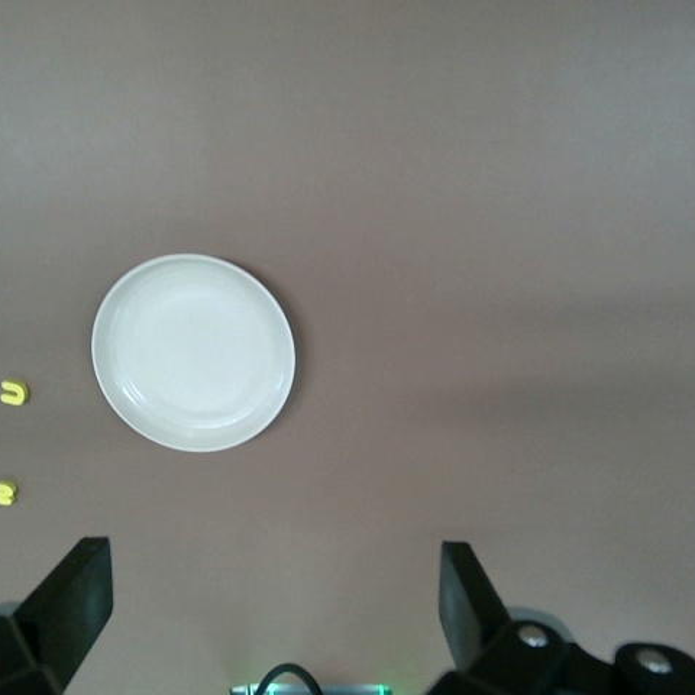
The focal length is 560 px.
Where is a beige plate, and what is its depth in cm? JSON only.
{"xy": [193, 352], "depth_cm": 56.3}
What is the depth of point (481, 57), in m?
0.49
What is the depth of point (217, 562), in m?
0.64
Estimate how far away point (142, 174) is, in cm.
52.3
